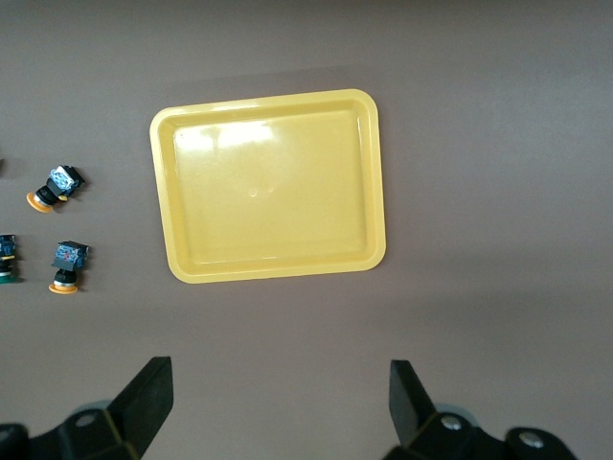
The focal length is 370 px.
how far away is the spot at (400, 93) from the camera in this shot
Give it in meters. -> 0.547 meters.
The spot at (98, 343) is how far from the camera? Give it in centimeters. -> 62.5 centimeters.
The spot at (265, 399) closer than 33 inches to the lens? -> Yes.
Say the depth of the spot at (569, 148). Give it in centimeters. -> 54.8 centimeters.
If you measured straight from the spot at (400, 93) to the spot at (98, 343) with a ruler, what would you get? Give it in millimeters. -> 638 millimeters.
